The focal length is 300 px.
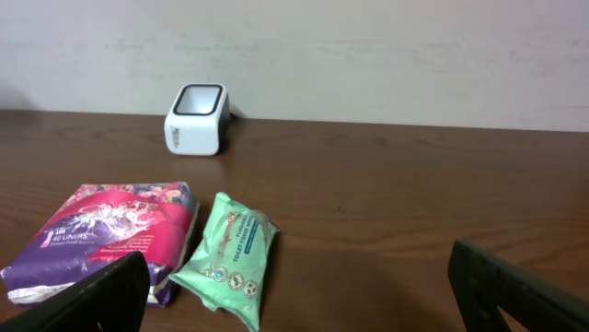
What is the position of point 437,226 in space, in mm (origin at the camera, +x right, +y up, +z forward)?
(166, -70, 338)

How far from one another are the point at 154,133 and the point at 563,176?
0.660 m

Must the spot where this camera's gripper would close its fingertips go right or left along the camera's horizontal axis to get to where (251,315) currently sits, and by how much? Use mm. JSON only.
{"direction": "left", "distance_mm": 32}

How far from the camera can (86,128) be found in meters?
0.580

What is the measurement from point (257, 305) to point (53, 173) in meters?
0.397

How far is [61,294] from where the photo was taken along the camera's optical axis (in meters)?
0.068

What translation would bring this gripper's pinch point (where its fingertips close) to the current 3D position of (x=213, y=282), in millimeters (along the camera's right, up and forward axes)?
(-62, -59, 141)

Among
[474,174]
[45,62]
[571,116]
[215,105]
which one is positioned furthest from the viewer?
[45,62]

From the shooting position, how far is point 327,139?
0.526 m

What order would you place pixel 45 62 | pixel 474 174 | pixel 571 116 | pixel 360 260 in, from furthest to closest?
pixel 45 62, pixel 571 116, pixel 474 174, pixel 360 260

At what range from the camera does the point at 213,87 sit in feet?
1.675

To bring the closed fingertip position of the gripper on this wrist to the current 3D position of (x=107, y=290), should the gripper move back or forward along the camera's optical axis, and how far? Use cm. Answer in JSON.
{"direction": "back", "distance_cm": 2.0}

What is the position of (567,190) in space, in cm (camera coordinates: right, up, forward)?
(36.3, -3.4, 38.9)

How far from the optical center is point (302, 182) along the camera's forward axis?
1.366ft

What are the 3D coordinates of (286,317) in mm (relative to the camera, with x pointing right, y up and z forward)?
(-4, -128, 250)

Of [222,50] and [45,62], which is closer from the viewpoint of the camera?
[222,50]

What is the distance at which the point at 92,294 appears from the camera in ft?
0.229

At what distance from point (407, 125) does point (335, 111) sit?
0.140m

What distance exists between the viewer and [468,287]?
86 mm

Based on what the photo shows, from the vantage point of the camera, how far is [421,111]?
557 mm

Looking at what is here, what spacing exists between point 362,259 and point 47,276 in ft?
0.896

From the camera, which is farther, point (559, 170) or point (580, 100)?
point (580, 100)

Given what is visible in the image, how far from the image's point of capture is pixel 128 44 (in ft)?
1.850

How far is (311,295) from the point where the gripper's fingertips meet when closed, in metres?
0.192

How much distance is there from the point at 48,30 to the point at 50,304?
0.717m

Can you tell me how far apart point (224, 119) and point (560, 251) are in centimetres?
47.1
